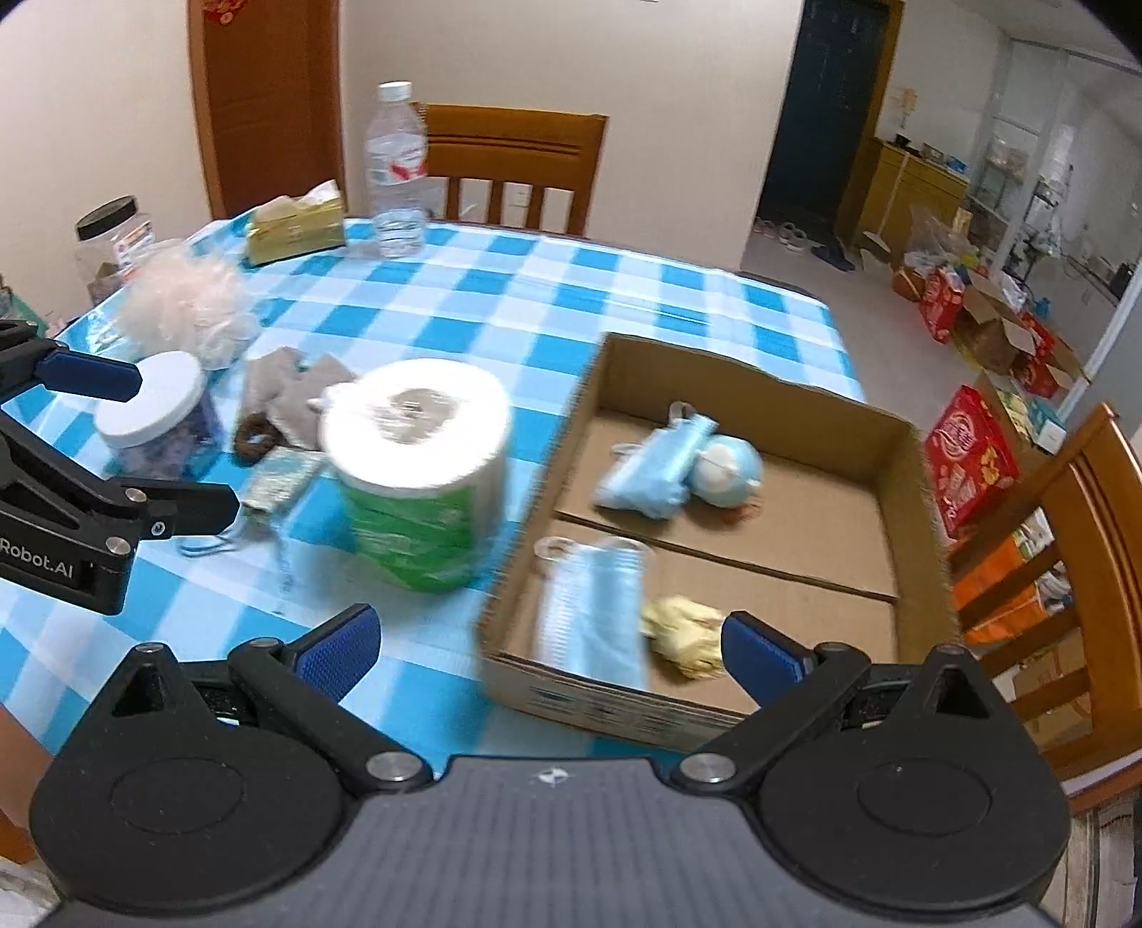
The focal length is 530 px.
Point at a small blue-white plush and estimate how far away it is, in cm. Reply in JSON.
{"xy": [729, 462], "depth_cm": 32.3}
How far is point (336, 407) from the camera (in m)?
0.272
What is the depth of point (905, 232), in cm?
280.1
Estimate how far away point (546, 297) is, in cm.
56.0
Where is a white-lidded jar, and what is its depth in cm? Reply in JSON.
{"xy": [160, 415], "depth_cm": 30.0}
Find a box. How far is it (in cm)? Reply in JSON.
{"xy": [920, 501], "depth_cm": 31.4}
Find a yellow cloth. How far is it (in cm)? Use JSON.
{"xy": [681, 629], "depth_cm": 27.5}
